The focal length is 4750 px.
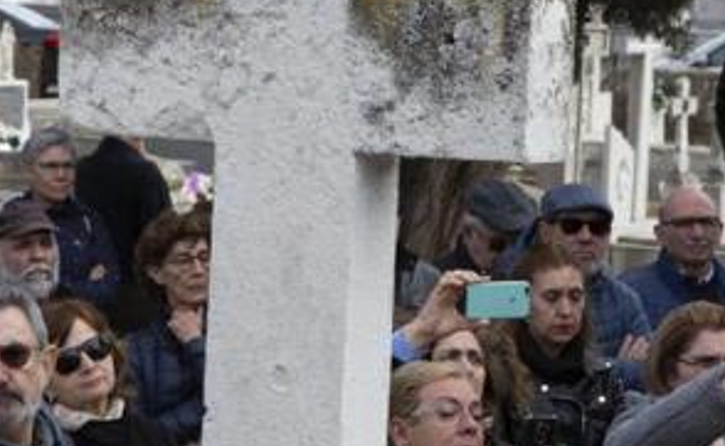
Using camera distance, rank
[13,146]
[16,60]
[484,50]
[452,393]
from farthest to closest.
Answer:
[16,60], [13,146], [452,393], [484,50]

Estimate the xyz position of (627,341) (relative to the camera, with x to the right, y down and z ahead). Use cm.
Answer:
(72, 32, 1290)

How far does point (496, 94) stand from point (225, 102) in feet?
1.81

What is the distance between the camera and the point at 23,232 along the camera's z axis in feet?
42.3

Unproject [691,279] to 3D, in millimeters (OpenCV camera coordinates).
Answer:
(968, 167, 13979)

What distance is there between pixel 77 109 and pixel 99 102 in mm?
46

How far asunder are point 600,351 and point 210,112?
4454 millimetres

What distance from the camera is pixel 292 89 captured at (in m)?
8.10

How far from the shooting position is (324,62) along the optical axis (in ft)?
26.4

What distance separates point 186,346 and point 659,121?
29.3 metres

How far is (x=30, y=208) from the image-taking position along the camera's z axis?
42.7 feet

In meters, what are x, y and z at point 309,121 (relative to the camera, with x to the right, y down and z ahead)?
(-0.09, -0.17, 8.09)

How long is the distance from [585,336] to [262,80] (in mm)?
3882

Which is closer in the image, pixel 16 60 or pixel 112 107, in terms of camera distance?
pixel 112 107

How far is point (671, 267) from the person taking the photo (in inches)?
551

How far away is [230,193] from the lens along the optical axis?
8.14m

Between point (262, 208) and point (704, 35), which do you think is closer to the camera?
point (262, 208)

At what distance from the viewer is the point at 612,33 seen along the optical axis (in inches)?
1527

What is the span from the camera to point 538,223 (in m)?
13.8

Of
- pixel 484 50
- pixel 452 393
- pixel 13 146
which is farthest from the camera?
pixel 13 146

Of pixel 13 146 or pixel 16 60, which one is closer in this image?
pixel 13 146

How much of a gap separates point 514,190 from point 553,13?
6624 millimetres

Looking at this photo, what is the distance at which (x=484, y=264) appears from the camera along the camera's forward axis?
1428cm
